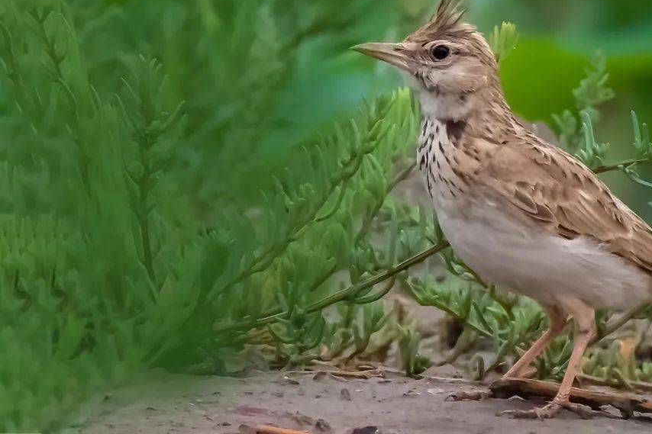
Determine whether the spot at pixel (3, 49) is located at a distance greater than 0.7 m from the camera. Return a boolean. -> False
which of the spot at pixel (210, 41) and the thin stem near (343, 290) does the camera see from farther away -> The thin stem near (343, 290)
